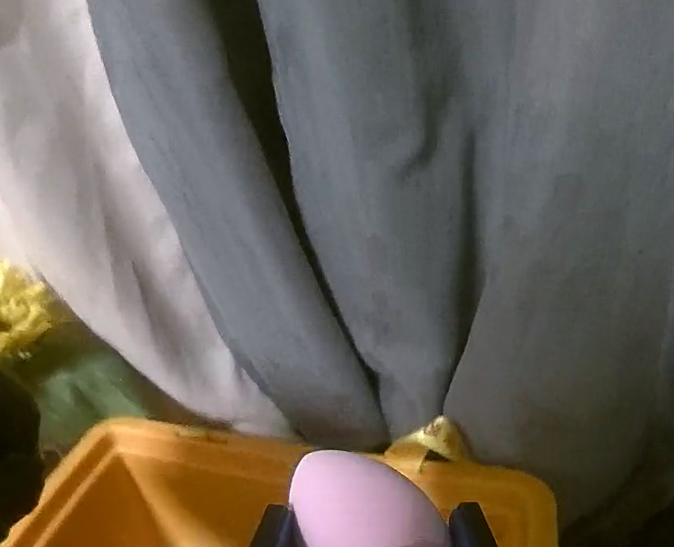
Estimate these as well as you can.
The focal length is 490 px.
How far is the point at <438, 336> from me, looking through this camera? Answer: Looks like 26.6 cm.
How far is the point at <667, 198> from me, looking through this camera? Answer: Looks like 15.9 cm.
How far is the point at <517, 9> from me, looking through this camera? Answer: Looks like 15.0 cm.
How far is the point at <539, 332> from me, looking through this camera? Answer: Looks like 19.2 cm.
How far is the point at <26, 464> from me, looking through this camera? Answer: Looks like 12.2 cm.
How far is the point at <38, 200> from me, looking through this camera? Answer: Looks like 29.7 cm.
